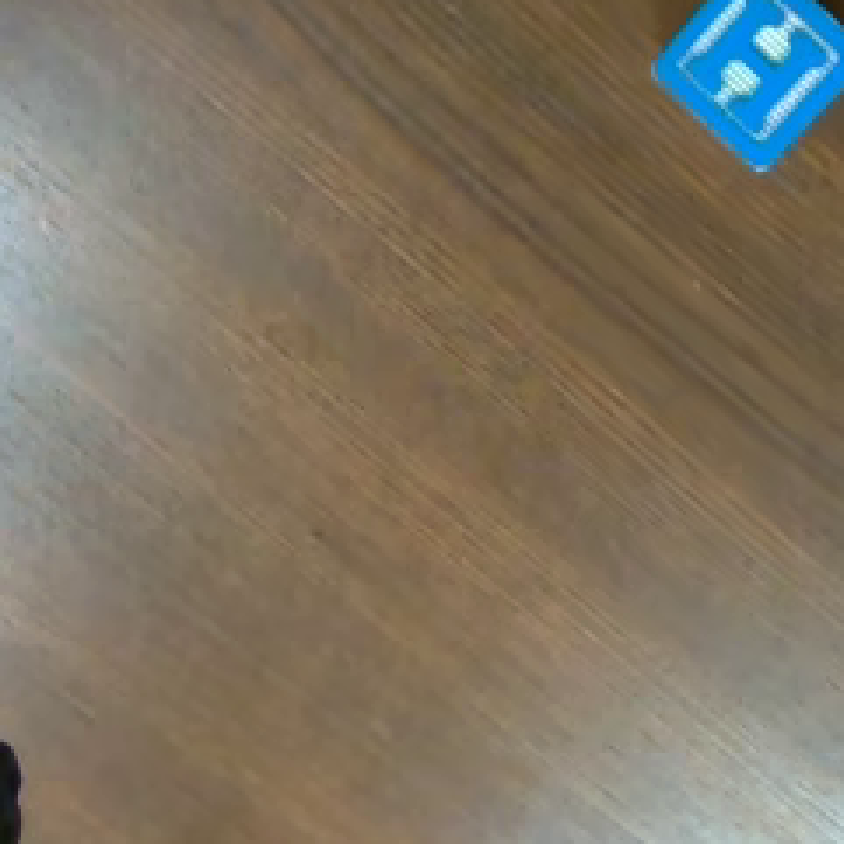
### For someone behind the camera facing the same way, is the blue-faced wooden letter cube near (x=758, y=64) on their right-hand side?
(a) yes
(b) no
a

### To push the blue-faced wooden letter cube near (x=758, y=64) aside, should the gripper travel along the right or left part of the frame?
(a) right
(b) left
a

